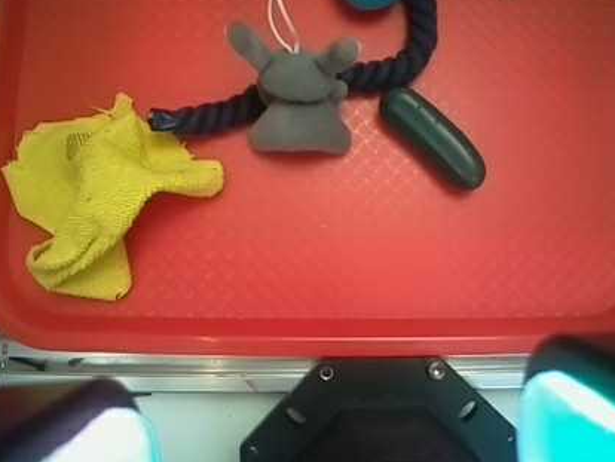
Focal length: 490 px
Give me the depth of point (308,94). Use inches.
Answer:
9.2 inches.
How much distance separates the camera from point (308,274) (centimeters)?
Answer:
27.8 centimeters.
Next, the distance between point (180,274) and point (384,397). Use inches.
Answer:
5.1 inches.
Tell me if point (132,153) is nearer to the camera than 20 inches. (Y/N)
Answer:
Y.
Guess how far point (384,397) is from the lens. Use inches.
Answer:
9.8 inches.
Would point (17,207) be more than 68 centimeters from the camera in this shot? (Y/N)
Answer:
N.
